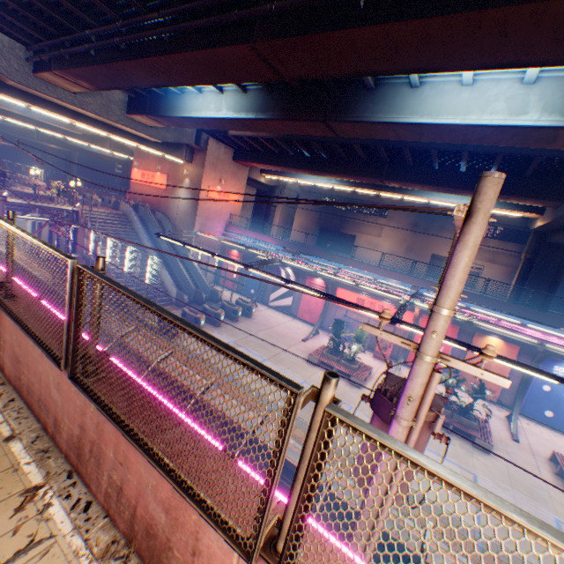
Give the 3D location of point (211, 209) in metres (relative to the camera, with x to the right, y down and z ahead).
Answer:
(-7.44, -7.72, 29.95)

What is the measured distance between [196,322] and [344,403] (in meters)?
11.2

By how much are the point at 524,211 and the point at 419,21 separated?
74.2ft

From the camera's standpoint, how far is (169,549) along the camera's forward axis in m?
2.18

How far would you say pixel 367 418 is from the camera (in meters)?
15.1

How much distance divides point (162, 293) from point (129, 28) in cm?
1743

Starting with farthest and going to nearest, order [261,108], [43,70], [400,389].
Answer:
1. [43,70]
2. [261,108]
3. [400,389]

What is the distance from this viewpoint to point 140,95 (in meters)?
20.0

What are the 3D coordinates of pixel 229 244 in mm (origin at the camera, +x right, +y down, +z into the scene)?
(-3414, -2438, 18359)

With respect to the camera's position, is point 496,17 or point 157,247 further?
point 157,247

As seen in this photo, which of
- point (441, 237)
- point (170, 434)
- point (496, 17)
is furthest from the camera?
point (441, 237)

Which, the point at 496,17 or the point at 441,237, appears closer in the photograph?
the point at 496,17

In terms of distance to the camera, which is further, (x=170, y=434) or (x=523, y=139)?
(x=523, y=139)

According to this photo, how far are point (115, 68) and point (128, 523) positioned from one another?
1660 centimetres

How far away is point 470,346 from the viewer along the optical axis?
29.9 ft

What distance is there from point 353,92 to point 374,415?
42.9 ft

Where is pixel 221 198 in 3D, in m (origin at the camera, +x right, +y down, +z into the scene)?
(-6.53, -9.01, 30.50)

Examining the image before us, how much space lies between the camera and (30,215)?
74.4ft

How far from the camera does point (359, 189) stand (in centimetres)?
2941

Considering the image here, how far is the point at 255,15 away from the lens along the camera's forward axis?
787 cm

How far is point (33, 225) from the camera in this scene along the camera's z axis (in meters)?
28.2

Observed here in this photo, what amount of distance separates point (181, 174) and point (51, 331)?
2931 centimetres

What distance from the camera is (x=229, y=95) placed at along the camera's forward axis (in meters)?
15.8
